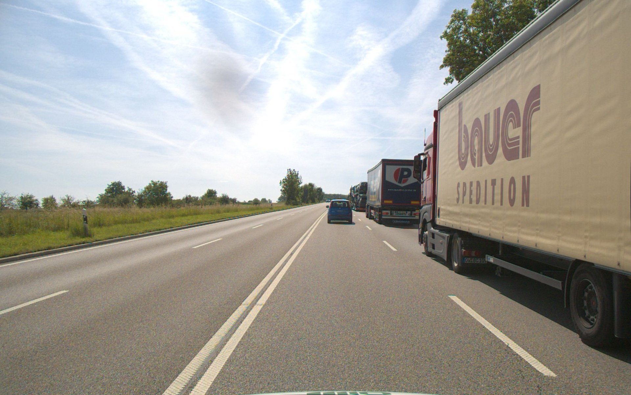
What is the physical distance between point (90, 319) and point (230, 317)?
1.80 metres

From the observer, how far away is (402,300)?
26.9 ft

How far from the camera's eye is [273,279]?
10219 mm

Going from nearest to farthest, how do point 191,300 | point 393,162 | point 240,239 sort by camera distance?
point 191,300 < point 240,239 < point 393,162

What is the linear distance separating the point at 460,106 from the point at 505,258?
3.86m

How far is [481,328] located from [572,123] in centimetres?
263

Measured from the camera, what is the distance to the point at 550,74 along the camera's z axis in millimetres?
6919

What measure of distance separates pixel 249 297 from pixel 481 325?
3.54m

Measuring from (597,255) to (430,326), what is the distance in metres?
2.09

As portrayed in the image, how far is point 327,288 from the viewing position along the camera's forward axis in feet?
30.6

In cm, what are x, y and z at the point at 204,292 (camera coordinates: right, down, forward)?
(-194, 157, 889)

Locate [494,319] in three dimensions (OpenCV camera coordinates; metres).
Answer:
(2.28, 1.57, 6.97)

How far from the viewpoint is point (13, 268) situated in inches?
460

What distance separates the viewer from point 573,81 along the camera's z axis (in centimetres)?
626

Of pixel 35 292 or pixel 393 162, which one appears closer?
pixel 35 292

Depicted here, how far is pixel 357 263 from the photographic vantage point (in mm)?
13152

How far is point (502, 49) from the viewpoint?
29.5 feet

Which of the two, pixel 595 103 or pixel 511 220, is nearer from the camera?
pixel 595 103

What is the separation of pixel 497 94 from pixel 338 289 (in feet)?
13.7

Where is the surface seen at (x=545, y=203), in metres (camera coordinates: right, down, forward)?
(2.97, 0.12, 6.99)

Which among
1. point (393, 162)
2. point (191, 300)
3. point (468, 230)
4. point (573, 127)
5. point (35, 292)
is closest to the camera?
point (573, 127)

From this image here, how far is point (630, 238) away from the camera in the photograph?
5.05m
